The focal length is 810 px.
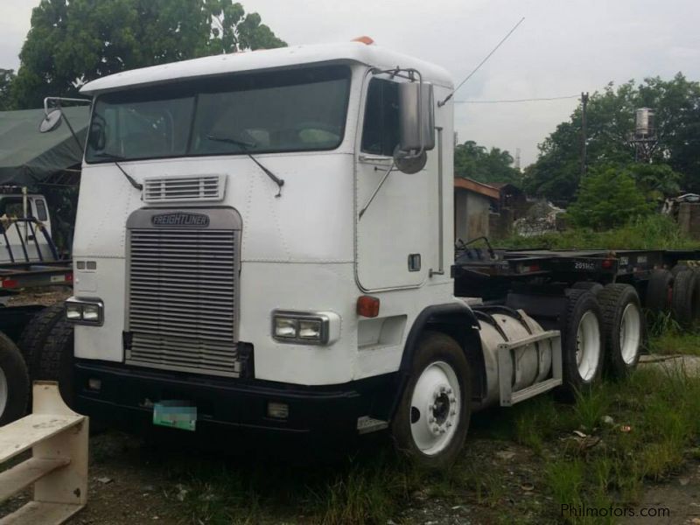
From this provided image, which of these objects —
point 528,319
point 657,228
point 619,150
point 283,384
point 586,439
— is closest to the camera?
point 283,384

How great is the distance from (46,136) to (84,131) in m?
1.65

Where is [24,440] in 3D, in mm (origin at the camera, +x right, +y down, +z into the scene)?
(-1693, 927, 4219)

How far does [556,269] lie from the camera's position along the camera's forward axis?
7.96 m

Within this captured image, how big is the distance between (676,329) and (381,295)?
6.71 m

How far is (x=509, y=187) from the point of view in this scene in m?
43.1

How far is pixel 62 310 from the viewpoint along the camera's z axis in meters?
6.53

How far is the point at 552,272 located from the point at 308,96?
4.02 meters

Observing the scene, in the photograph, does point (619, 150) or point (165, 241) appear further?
point (619, 150)

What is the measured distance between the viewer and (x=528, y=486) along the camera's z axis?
17.5 feet

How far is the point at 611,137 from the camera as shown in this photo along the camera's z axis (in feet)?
180

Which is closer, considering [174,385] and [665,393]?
[174,385]

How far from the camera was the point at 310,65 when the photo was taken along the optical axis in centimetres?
475

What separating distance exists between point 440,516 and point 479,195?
411 inches

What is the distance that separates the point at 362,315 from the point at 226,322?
0.81m

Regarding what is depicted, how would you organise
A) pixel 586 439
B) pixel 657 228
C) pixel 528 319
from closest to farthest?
pixel 586 439
pixel 528 319
pixel 657 228

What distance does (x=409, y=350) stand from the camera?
16.5ft

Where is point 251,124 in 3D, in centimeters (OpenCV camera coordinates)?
(-60, -85, 497)

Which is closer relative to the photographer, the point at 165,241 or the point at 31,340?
the point at 165,241

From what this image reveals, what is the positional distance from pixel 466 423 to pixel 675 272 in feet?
20.2

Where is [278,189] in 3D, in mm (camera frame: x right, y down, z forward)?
(-417, -427, 4734)

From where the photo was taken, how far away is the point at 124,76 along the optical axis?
5504 millimetres

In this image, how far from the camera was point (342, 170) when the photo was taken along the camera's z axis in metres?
4.64
